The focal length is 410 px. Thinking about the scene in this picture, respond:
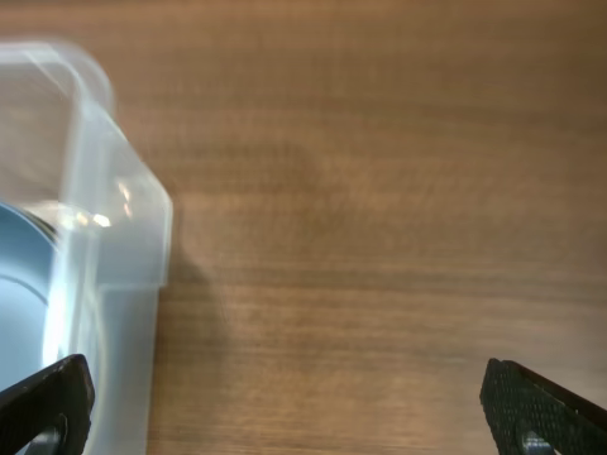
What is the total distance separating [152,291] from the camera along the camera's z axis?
0.890ft

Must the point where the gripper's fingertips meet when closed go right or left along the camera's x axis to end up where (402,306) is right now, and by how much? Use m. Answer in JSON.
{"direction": "right", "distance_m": 0.068}

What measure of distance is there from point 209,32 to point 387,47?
143mm

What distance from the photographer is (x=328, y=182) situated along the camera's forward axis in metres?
0.30

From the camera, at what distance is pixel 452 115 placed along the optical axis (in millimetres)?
305

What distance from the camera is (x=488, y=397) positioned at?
0.09 meters

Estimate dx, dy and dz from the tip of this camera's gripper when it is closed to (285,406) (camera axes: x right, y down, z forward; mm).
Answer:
(-10, 80, 168)

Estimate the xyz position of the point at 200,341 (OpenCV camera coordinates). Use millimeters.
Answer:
(-69, 77, 274)

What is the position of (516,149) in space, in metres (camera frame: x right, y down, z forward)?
(0.154, -0.056, 0.297)

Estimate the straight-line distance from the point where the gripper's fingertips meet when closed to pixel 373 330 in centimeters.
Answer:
18.6

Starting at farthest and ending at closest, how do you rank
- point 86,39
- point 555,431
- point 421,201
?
1. point 86,39
2. point 421,201
3. point 555,431

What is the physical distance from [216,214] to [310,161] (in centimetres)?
7.8

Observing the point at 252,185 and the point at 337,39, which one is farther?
the point at 337,39

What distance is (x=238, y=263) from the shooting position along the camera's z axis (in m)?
0.28

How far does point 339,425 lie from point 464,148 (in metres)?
0.21

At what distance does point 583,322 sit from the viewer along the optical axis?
268 mm

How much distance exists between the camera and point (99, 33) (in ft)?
1.09

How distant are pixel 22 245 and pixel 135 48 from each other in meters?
0.18

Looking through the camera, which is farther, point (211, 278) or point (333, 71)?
point (333, 71)

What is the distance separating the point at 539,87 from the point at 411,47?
0.10m

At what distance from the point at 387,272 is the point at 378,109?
12.2 centimetres

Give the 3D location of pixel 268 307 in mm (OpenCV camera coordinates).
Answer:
(-23, 54, 277)

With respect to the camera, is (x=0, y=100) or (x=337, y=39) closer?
(x=0, y=100)

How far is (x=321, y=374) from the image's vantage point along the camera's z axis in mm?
266

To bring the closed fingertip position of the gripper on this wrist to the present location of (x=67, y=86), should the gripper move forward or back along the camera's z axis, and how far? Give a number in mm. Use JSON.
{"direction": "forward", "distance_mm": 84}

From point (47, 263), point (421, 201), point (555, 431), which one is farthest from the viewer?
point (421, 201)

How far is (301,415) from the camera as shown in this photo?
0.857 ft
